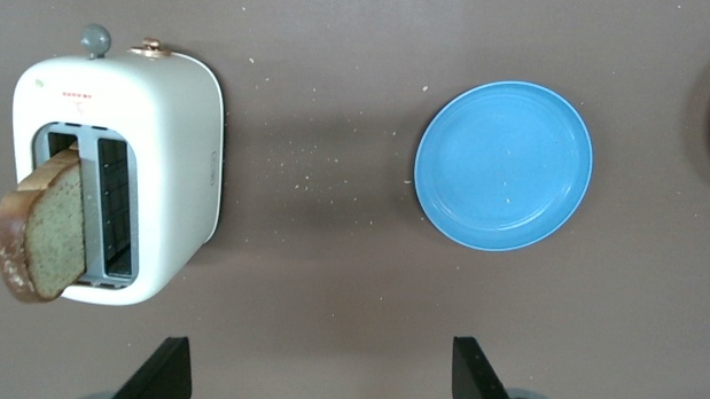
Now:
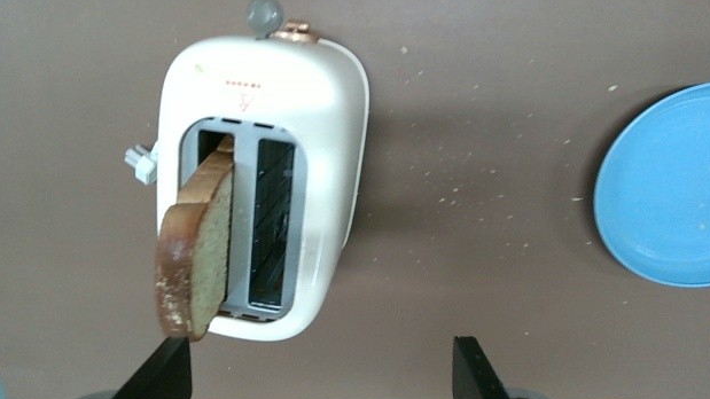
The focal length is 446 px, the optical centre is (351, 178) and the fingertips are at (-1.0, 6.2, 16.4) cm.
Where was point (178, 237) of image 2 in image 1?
[12, 216]
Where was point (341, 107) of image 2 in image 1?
[162, 112]
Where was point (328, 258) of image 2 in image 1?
[170, 235]
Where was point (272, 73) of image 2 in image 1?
[100, 87]
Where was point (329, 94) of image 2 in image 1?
[150, 103]
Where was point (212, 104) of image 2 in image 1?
[54, 112]
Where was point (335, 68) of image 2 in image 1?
[163, 81]
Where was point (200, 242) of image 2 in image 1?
[37, 220]
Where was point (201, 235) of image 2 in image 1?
[38, 214]
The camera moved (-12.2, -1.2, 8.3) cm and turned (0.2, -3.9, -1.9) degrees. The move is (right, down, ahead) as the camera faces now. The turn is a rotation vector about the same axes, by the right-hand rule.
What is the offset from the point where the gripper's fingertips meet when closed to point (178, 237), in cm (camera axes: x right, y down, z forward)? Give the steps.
Same point in image 1: (12, 216)
Lens distortion: small
Corrected for the turn = (12, 216) rotated by (-0.2, 3.9, 1.9) degrees = (57, 205)
Disparity in x = 57 - 178 = -121 px
Pixels from centre = 57 - 351 = -294 px
Depth = (focal length * move right - pixels from centre * move ahead) / disparity = (446 * (-12.2) - (-294) * 8.3) / (-121) = (-5441.2 - (-2440.2)) / (-121) = -3001 / (-121) = 24.8 cm
Right of the camera = (x - centre x) * depth / focal length = (178 - 351) * 24.8 / 446 = -9.6 cm
Down from the camera = (y - centre y) * depth / focal length = (237 - 178) * 24.8 / 446 = 3.3 cm
Offset = (right, down, depth) - fingertips = (-9.6, 3.3, 24.8) - (-1.0, 6.2, 16.4) = (-8.6, -2.9, 8.4) cm
Between the fingers? no
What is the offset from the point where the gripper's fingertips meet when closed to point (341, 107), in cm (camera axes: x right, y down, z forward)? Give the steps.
Same point in image 1: (162, 112)
Lens distortion: small
Corrected for the turn = (162, 112) rotated by (-0.2, 3.9, 1.9) degrees = (199, 110)
Disparity in x = 199 - 341 = -142 px
Pixels from centre = 199 - 351 = -152 px
Depth = (focal length * move right - pixels from centre * move ahead) / disparity = (446 * (-12.2) - (-152) * 8.3) / (-142) = (-5441.2 - (-1261.6)) / (-142) = -4179.6 / (-142) = 29.4 cm
Right of the camera = (x - centre x) * depth / focal length = (341 - 351) * 29.4 / 446 = -0.7 cm
Down from the camera = (y - centre y) * depth / focal length = (107 - 178) * 29.4 / 446 = -4.7 cm
Offset = (right, down, depth) - fingertips = (-0.7, -4.7, 29.4) - (-1.0, 6.2, 16.4) = (0.3, -10.9, 13.0) cm
Between the fingers? no
